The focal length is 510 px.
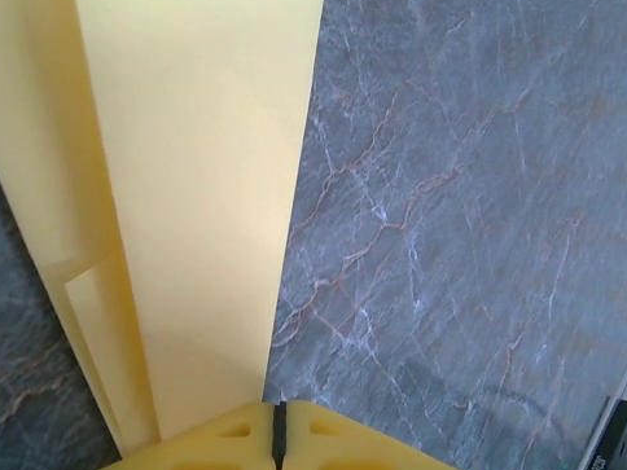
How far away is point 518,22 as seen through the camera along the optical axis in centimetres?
16.7

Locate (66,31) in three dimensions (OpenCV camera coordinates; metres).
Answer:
(-0.029, -0.024, 0.058)

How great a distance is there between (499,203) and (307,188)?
9.7cm

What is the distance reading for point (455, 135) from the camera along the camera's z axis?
0.466 ft

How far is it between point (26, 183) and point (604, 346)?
35.9cm

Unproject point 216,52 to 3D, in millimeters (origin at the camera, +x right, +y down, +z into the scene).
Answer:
(-14, -27, 75)

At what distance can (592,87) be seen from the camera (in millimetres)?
242

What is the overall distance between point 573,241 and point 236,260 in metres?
0.212

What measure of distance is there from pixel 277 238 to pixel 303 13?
0.040m

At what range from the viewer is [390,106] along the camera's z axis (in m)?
0.117

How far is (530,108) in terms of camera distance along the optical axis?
18.4 centimetres

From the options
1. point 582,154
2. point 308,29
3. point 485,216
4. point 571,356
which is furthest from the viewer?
point 571,356

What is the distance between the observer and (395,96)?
11.8cm

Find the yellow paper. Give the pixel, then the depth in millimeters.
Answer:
(202, 149), 75 millimeters

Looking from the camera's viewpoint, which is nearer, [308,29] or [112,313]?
[112,313]

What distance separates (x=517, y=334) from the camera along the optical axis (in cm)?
20.3

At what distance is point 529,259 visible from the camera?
203 mm

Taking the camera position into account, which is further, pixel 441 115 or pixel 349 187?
pixel 441 115
